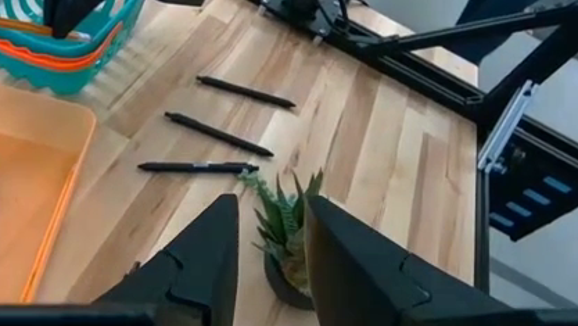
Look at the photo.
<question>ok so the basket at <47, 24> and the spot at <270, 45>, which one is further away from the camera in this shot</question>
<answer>spot at <270, 45></answer>
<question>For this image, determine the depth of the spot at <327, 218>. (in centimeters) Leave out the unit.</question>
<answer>9.3</answer>
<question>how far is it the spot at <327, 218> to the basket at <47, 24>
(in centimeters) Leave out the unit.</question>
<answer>32.0</answer>
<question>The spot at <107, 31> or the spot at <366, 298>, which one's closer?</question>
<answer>spot at <366, 298></answer>
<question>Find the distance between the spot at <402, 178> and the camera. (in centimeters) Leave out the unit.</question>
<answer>64.8</answer>
